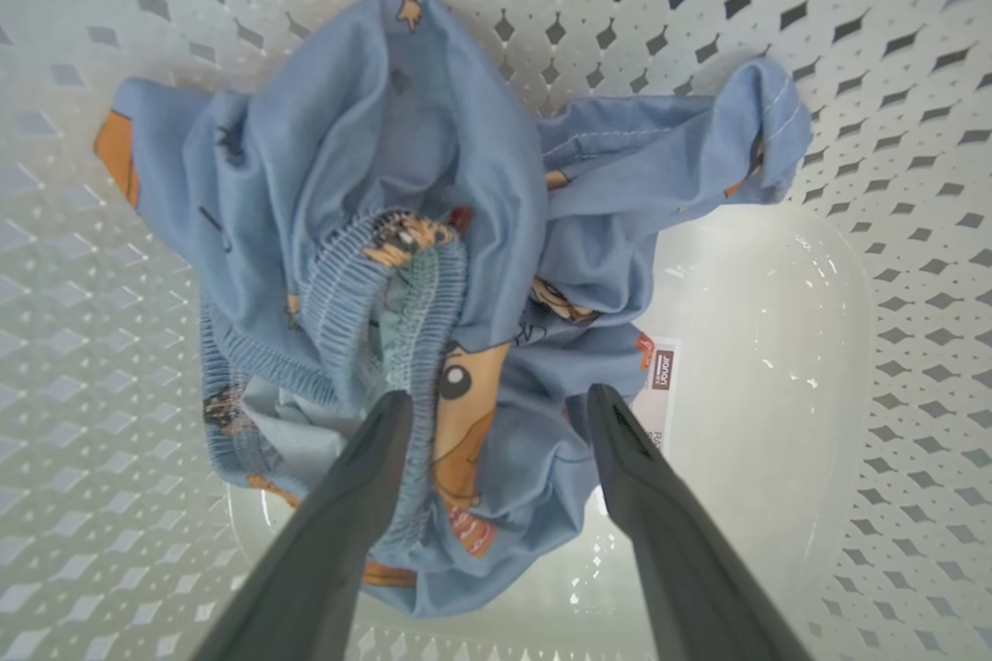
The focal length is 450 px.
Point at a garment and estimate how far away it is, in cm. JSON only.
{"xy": [402, 272], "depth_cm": 9.5}
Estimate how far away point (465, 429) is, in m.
0.099
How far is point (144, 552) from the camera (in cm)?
12.2
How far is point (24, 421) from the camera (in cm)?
9.4
